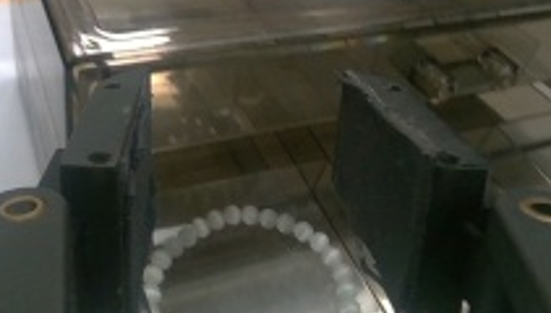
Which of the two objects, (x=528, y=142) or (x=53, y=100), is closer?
(x=53, y=100)

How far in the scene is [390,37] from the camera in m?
0.158

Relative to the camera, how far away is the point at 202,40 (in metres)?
0.132

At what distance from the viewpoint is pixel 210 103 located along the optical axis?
14.2 cm

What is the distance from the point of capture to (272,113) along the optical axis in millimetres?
156

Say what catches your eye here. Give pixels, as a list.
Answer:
- bead ring (249,288)

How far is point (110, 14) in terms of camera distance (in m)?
0.133

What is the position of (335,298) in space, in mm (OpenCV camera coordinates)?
(21, 51, 216)

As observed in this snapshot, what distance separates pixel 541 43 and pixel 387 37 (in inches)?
2.56

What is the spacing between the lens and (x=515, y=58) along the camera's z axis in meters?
0.193

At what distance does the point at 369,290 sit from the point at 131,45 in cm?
13.8

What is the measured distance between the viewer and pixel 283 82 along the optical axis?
0.491ft

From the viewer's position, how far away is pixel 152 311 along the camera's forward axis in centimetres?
19.3

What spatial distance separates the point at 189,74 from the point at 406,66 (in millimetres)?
69

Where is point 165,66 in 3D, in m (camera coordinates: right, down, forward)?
(-0.025, -0.021, 0.128)

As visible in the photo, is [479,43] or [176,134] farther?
[479,43]

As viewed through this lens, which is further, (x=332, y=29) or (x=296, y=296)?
(x=296, y=296)

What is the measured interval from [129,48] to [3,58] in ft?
0.603
